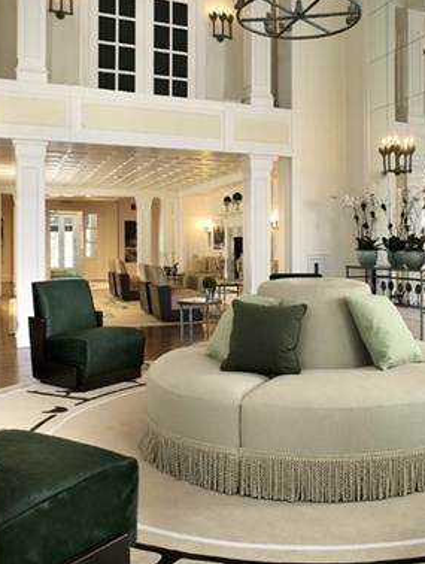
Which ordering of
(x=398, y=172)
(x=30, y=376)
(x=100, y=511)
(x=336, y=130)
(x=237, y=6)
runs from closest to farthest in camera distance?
(x=100, y=511) → (x=237, y=6) → (x=30, y=376) → (x=398, y=172) → (x=336, y=130)

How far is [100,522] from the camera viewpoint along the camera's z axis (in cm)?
203

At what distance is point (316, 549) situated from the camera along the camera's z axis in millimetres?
2311

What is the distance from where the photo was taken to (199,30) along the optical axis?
8.82 metres

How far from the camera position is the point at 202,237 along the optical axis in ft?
52.9

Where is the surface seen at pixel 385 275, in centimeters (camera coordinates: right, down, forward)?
(238, -10, 804)

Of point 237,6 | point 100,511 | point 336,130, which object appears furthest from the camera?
point 336,130

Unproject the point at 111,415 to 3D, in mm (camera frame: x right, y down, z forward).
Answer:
(-661, 884, 4147)

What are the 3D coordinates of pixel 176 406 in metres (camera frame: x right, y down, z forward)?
(-0.17, 0.61, 3.05)

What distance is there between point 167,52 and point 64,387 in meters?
5.58

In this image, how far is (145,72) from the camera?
8536 millimetres

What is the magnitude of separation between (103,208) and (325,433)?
18468 mm

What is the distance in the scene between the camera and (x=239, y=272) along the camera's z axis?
43.4 ft

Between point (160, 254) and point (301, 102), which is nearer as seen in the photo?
point (301, 102)

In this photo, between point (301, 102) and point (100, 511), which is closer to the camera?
point (100, 511)

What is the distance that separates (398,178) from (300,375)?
17.0 feet

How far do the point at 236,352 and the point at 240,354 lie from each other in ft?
0.10

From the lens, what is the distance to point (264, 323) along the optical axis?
3360 millimetres

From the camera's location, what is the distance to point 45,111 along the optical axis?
7.36 m

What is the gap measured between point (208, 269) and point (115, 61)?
751 centimetres

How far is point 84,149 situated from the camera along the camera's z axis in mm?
8835

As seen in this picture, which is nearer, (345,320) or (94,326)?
(345,320)

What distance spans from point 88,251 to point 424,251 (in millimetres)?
15255
